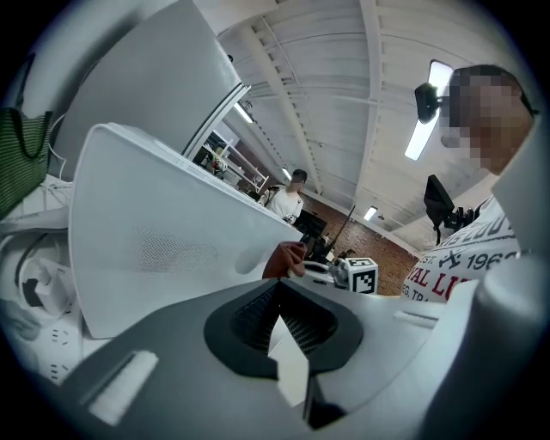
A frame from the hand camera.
Between the spot at pixel x=258, y=283 and the spot at pixel x=232, y=120, which is nearer the lens?
the spot at pixel x=258, y=283
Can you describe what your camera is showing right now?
A fisheye view of an indoor workspace with a large white appliance-like object on the left, a person close by on the right, another person in the background, and a white beamed ceiling with strip lights.
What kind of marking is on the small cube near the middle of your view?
A black and white square tag pattern
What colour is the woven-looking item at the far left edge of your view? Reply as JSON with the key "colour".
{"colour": "green"}
Find the distance between the spot near x=171, y=250 and the camera.
0.3 feet
distance camera the spot at pixel x=268, y=143
12.7 feet
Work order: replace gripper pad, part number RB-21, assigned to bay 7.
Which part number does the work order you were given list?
RB-21
Distance of the spot at pixel x=259, y=155 from camera < 5.8 feet? (yes/no)
no
